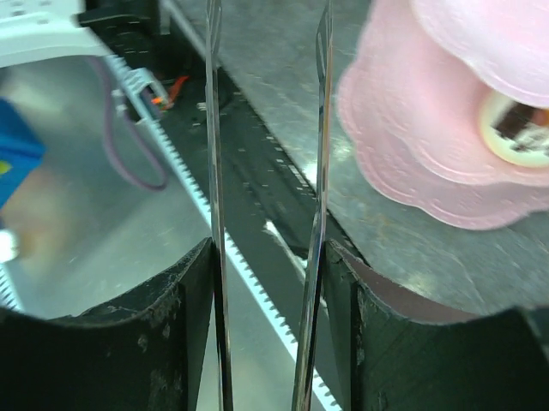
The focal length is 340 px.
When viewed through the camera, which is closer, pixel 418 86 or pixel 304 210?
pixel 418 86

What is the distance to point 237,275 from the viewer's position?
0.408 meters

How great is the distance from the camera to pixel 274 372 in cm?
38.5

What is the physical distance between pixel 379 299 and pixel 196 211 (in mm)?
372

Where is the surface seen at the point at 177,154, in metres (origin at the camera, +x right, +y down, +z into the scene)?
(-0.128, -0.070, 0.447)

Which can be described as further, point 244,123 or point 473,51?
point 244,123

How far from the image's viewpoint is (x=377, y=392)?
0.076 m

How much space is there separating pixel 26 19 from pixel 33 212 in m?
0.304

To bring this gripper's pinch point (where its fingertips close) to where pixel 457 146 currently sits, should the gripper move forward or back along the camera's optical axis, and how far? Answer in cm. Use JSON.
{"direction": "forward", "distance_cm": 9.9}

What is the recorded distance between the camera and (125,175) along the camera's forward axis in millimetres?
472

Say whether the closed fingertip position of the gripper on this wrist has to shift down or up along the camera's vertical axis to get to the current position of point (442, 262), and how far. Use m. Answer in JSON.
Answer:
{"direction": "down", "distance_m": 0.039}

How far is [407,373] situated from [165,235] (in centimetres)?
41.7

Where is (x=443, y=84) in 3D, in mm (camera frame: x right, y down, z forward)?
(129, -93, 253)

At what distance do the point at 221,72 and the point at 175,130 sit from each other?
3.87 inches

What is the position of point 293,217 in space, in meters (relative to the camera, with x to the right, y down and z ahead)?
(0.024, 0.013, 0.391)

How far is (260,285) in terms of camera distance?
0.396m

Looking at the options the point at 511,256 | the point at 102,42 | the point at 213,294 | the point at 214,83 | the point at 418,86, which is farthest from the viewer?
the point at 214,83

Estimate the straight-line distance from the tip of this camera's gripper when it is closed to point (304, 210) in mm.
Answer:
243

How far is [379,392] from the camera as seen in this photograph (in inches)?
2.94

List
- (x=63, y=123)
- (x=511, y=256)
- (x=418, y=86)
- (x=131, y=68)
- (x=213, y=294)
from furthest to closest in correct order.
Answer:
1. (x=63, y=123)
2. (x=131, y=68)
3. (x=511, y=256)
4. (x=418, y=86)
5. (x=213, y=294)

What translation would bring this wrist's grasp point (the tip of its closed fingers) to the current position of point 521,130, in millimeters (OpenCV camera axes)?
(160, -66, 61)

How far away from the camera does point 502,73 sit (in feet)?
0.490

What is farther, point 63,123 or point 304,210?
point 63,123

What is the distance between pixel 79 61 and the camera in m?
0.519

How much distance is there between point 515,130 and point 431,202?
0.435ft

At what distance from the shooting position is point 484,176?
239mm

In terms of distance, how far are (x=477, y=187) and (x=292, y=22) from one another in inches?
11.32
